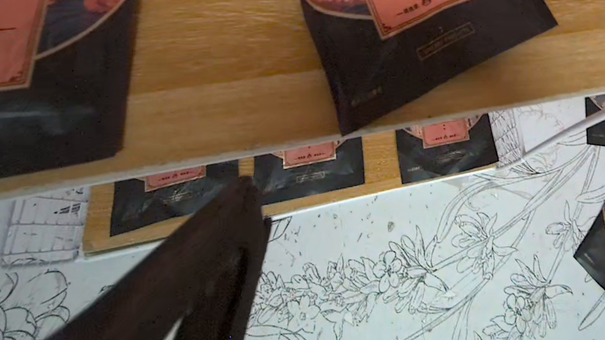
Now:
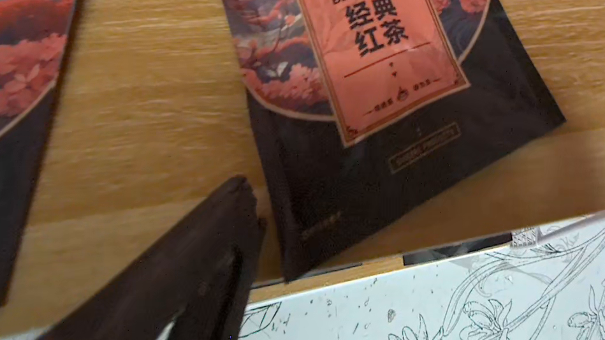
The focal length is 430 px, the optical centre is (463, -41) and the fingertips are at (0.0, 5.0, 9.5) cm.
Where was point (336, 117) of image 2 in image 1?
[373, 16]
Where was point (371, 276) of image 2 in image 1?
[372, 194]
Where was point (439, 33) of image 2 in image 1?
out of view
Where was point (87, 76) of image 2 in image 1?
out of view
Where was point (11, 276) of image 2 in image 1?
[124, 130]
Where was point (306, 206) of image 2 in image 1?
[353, 83]
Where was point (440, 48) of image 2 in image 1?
out of view
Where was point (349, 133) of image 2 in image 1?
[385, 28]
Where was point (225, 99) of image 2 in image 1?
[279, 3]
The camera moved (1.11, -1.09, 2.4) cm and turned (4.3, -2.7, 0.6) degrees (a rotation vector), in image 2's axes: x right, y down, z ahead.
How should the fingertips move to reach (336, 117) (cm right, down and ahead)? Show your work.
In image 1: (373, 16)
Lens distortion: small, but non-square pixels can throw off triangulation
Estimated depth: about 11.1 cm
Right of the camera: about -3.3 cm
Down from the camera: about 3.8 cm
From the fingertips = (right, down, depth) - fingertips = (-3.3, 3.8, 11.1) - (0.0, 5.0, 9.5) = (-3.3, -1.2, 1.6) cm
Between the fingers? no
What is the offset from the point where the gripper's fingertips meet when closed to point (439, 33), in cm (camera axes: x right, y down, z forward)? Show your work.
In image 1: out of view, so can't triangulate
Estimated depth: about 12.8 cm
Right of the camera = (x - centre x) * depth / focal length = (439 - 463) * 12.8 / 430 = -0.7 cm
Down from the camera = (y - centre y) * depth / focal length = (33 - (-41)) * 12.8 / 430 = 2.2 cm
From the fingertips = (right, down, depth) - fingertips = (-0.7, 2.2, 12.8) - (0.0, 5.0, 9.5) = (-0.7, -2.8, 3.3) cm
Between the fingers? no
